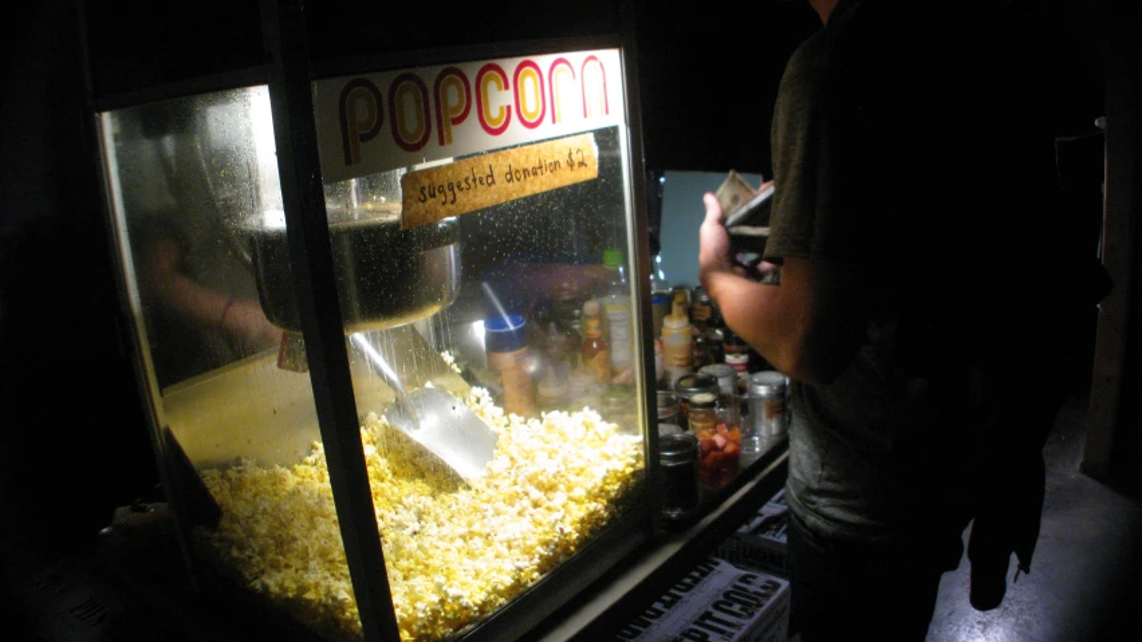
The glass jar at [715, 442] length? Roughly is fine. 6 in.
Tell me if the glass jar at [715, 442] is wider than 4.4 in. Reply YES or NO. NO.
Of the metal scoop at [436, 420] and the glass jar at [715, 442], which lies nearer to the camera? The metal scoop.
